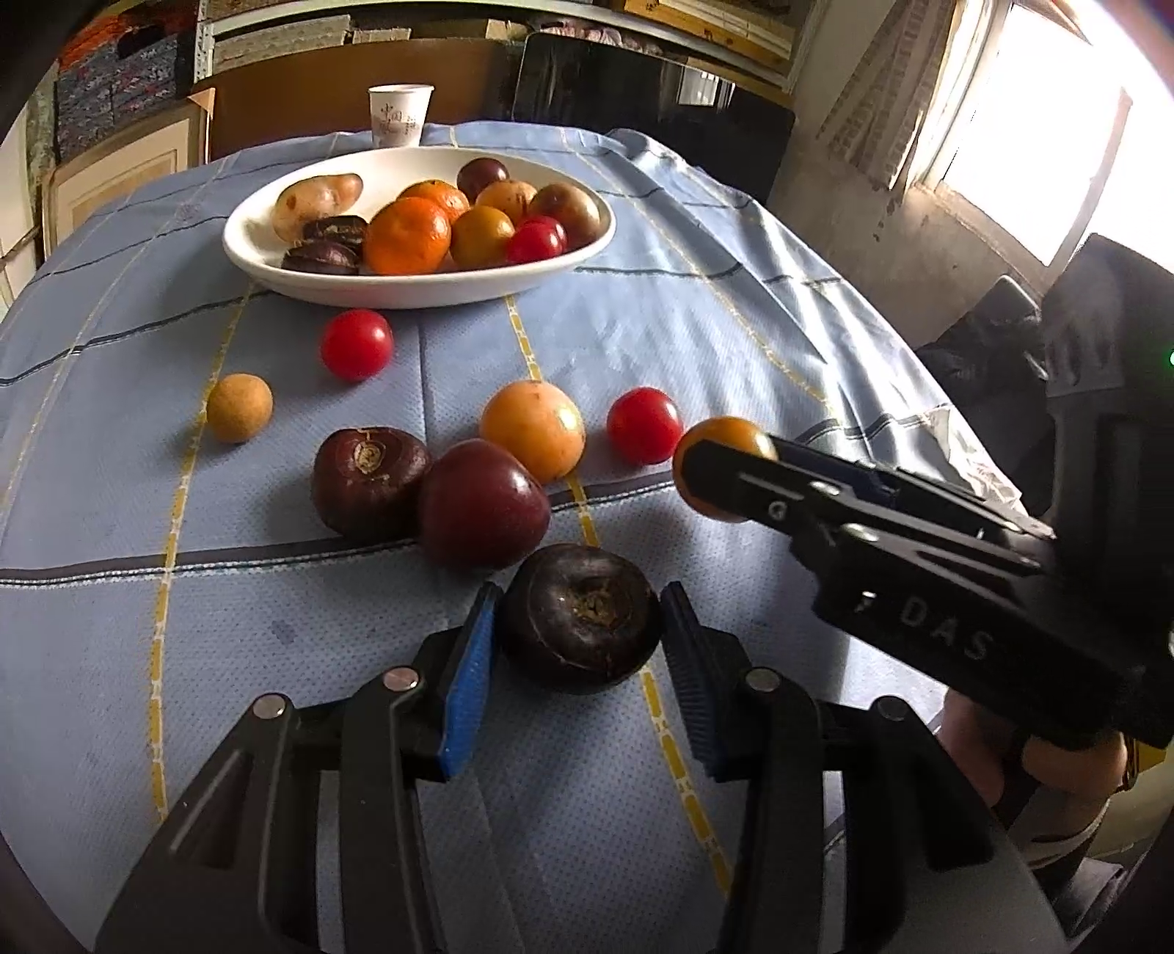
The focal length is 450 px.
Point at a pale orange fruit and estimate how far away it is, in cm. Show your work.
Location: (533, 430)
Endpoints: (495, 393), (580, 460)
Apparent size = √((580 − 495)² + (460 − 393)²) = 108 px
Actual size ≈ 3.8 cm
Depth = focal length × actual size ÷ apparent size = 450 × 3.8 ÷ 108 = 15.8 cm
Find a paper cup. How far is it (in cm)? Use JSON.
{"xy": [400, 114], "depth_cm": 32.9}
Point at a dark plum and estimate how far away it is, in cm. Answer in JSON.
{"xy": [483, 503], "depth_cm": 12.1}
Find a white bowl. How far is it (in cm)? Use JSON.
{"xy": [412, 290], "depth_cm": 17.3}
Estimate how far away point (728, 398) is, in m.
0.23
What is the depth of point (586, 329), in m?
0.23
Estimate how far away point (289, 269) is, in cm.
16.4
